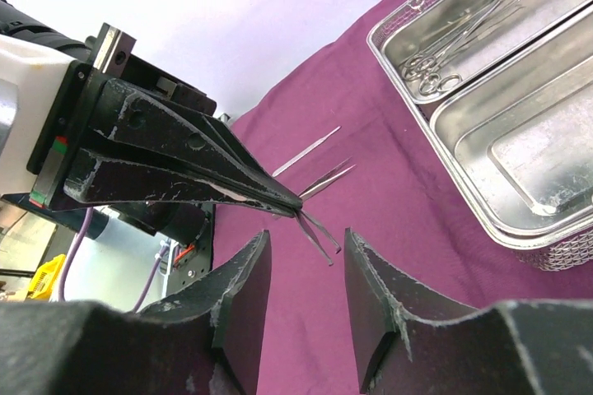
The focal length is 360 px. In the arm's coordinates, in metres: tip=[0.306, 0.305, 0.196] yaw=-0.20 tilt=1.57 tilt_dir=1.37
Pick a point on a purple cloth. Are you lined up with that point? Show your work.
Purple cloth: at (395, 199)
Where the gripper would land if lowered straight down: (444, 346)
Error right in the picture ≈ -0.016 m
Error up in the picture ≈ 0.151 m
Picture right, in the arm's axes = (cos(yaw), sin(yaw)) = (cos(-0.20), sin(-0.20)) = (0.980, -0.199)
Picture up, in the arm's axes = (-sin(yaw), cos(yaw)) = (0.199, 0.980)
Move = error right × picture right + error up × picture up = -0.016 × (0.980, -0.199) + 0.151 × (0.199, 0.980) = (0.014, 0.151) m
Target = tip + move = (0.306, 0.305) + (0.014, 0.151) = (0.320, 0.456) m
Length of the move = √(0.014² + 0.151²) = 0.152 m
Lined up (within 0.02 m)? 0.152 ≥ 0.02, so no
